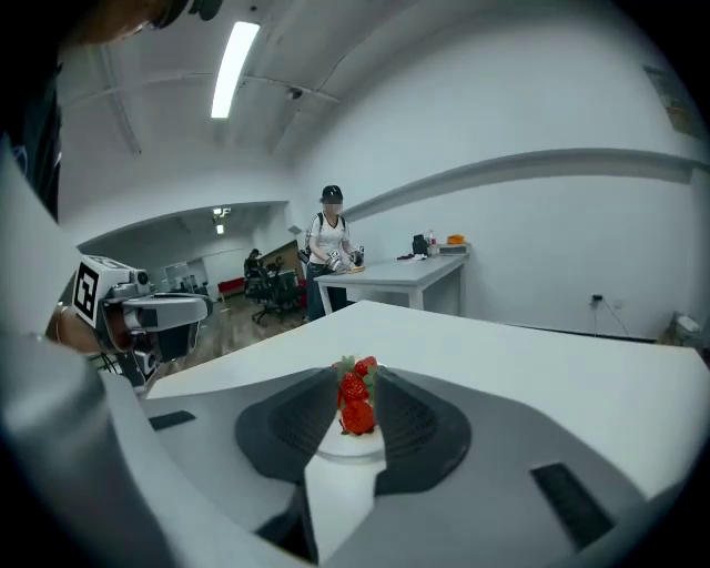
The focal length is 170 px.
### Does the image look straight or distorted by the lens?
It has strong fisheye distortion, with curved lines and dark corners.

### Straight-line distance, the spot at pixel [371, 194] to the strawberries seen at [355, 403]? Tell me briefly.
Looks like 203cm.

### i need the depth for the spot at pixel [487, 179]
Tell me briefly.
Close to 103cm.

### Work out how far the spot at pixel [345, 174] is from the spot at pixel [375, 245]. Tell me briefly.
roughly 104cm

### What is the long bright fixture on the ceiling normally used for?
Lighting the room

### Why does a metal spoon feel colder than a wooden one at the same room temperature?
Metal conducts heat away from your hand faster than wood does.

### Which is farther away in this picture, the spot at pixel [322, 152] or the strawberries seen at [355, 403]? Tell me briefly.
The spot at pixel [322, 152] is deeper.

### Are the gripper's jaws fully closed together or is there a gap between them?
There is a gap between them

